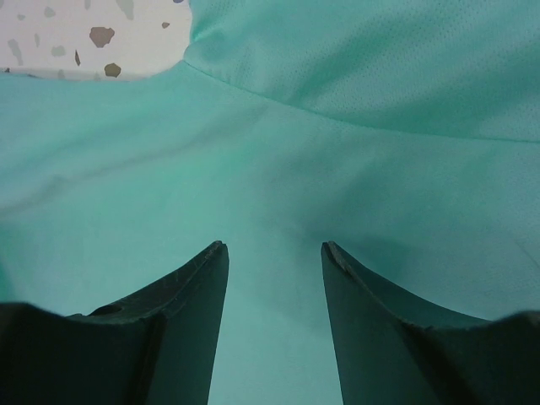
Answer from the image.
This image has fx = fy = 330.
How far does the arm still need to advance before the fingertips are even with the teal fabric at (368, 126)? About 4.4 cm
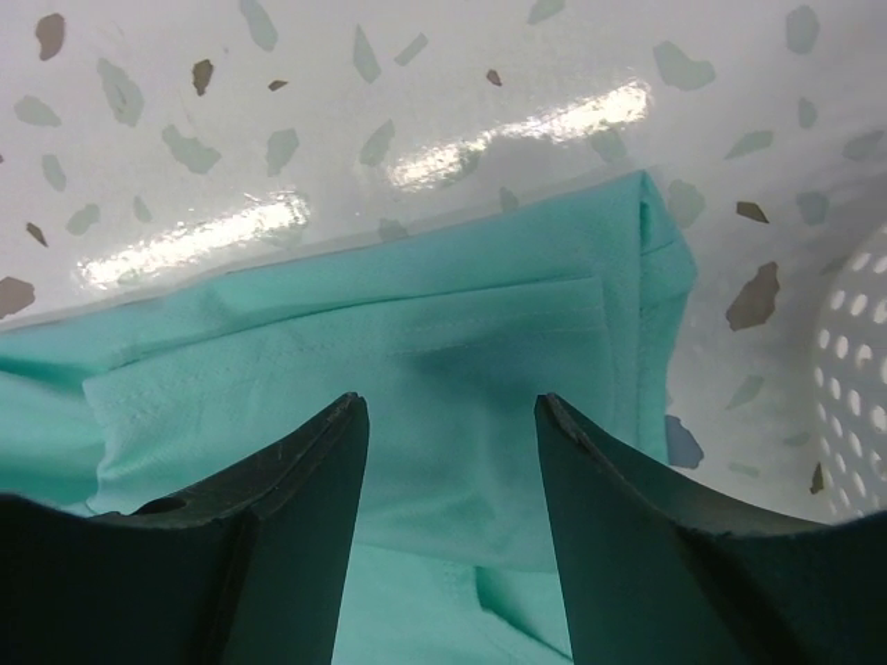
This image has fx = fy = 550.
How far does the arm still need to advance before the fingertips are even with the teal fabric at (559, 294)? About 2.9 cm
